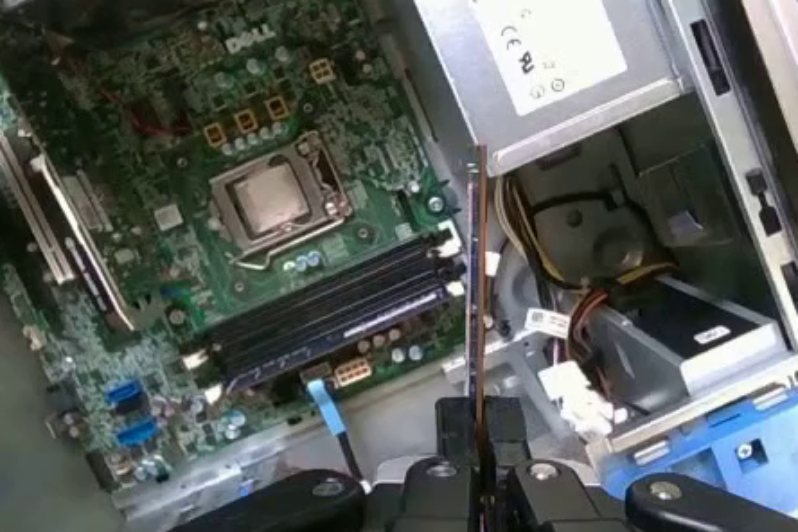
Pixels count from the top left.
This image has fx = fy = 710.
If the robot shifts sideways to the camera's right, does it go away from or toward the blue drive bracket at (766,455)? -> Toward
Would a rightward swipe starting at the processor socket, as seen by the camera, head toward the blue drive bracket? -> Yes
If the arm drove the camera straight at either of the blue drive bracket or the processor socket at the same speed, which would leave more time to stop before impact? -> The processor socket
